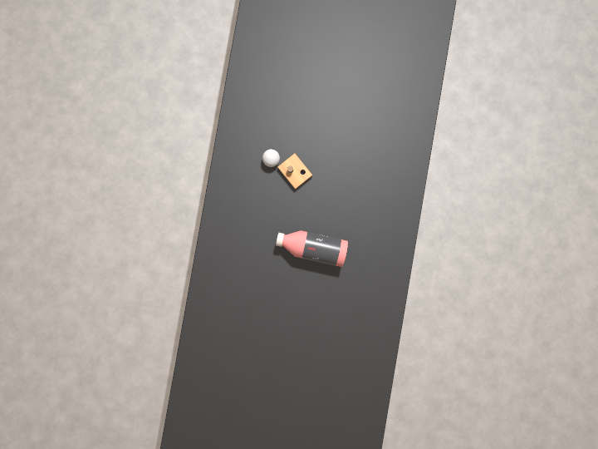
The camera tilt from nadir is 1 degree.
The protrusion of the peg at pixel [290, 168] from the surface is 2.0 centimetres.
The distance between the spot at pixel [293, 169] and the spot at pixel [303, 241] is 17.1 centimetres.
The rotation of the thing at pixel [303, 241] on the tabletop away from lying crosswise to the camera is 12 degrees.
